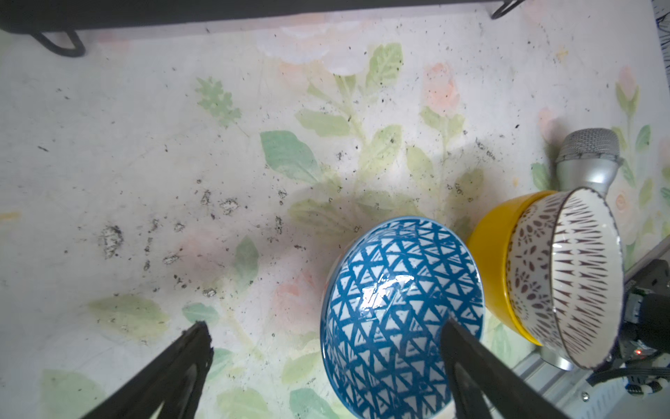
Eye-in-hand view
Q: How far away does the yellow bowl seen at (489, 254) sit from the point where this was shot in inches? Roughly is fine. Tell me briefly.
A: Roughly 7 inches.
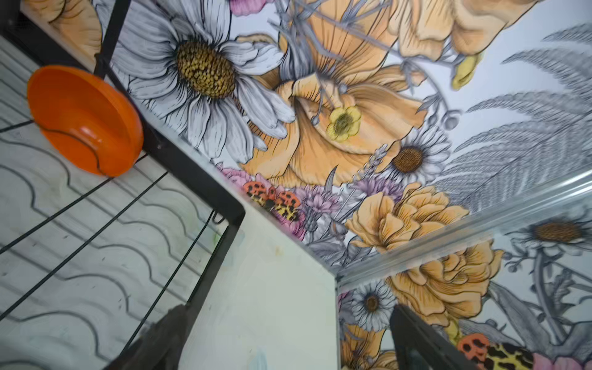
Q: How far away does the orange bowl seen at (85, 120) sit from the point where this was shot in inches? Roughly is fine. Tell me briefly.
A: Roughly 10 inches.
